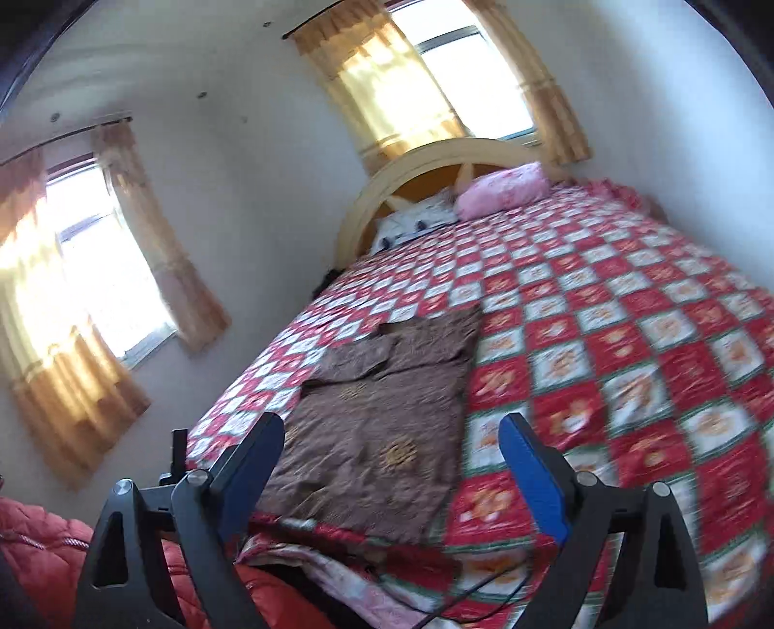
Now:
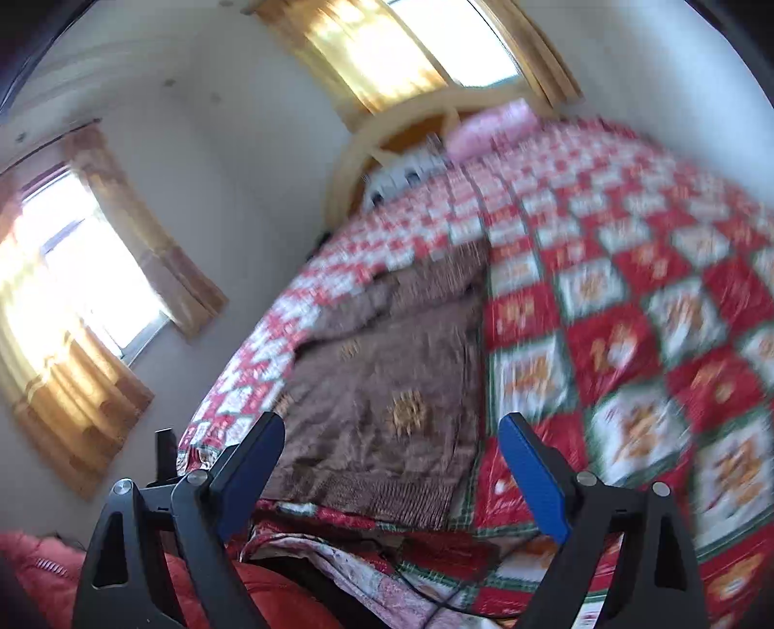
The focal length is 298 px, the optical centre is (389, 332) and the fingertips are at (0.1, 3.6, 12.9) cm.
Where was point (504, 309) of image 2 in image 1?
[487, 376]
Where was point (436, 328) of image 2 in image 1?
[429, 386]
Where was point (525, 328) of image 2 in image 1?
[502, 394]
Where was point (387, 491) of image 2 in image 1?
[377, 514]
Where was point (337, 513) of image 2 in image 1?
[333, 528]
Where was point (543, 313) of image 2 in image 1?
[519, 382]
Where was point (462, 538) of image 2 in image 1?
[433, 554]
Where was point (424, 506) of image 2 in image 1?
[406, 527]
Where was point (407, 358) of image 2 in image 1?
[402, 409]
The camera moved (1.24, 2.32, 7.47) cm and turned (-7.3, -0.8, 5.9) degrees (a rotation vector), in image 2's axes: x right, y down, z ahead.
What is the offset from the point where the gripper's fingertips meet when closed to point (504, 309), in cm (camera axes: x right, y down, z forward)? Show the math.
Same point in image 1: (487, 376)
Lens distortion: too large to triangulate
Estimated depth ~ 34.0 cm
Right of the camera ~ 13.9 cm
Down from the camera ~ -2.7 cm
Offset = (right, down, depth) - fingertips = (13.9, -2.7, 34.0) - (0.1, 3.6, 12.9) = (13.8, -6.3, 21.1) cm
Between the fingers? no
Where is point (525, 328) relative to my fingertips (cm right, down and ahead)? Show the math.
Same point in image 1: (502, 394)
Lens distortion: too large to triangulate
Estimated depth ~ 29.9 cm
Right of the camera ~ 14.8 cm
Down from the camera ~ -0.5 cm
Offset = (right, down, depth) - fingertips = (14.8, -0.5, 29.9) - (0.1, 3.6, 12.9) = (14.7, -4.1, 17.0) cm
Between the fingers? no
